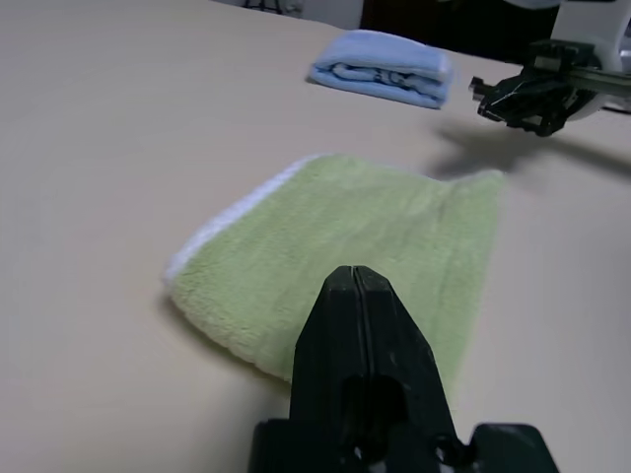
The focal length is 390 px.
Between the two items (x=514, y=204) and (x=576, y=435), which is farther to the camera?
(x=514, y=204)

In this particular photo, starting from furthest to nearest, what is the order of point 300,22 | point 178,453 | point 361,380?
1. point 300,22
2. point 178,453
3. point 361,380

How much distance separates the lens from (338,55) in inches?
17.45

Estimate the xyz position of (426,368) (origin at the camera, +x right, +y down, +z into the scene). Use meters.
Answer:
(0.022, 0.025, 0.076)

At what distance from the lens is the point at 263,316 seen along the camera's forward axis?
167mm

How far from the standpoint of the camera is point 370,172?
0.865 ft

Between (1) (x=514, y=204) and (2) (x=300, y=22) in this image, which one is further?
(2) (x=300, y=22)

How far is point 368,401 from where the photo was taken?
7.5 cm

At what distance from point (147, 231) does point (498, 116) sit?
10.44 inches

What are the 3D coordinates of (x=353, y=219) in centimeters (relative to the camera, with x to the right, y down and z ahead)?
(2.1, -1.3, 22.2)

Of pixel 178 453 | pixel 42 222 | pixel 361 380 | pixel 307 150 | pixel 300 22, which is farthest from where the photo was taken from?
pixel 300 22

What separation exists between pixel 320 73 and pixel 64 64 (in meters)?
0.291

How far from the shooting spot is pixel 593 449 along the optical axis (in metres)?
0.160

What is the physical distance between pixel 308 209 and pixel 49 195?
0.169 metres

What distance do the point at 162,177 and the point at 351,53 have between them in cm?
28.6

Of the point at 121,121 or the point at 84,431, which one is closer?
the point at 84,431

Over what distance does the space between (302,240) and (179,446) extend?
0.351 feet

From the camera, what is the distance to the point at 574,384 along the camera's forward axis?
18.4 cm

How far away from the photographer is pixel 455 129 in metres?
0.405

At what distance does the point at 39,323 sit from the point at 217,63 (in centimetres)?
41.0

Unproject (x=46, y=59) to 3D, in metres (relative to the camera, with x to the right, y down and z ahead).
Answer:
(-0.310, -0.209, 0.432)

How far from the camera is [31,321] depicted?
17.3 centimetres

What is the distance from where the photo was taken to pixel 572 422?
16.9 centimetres
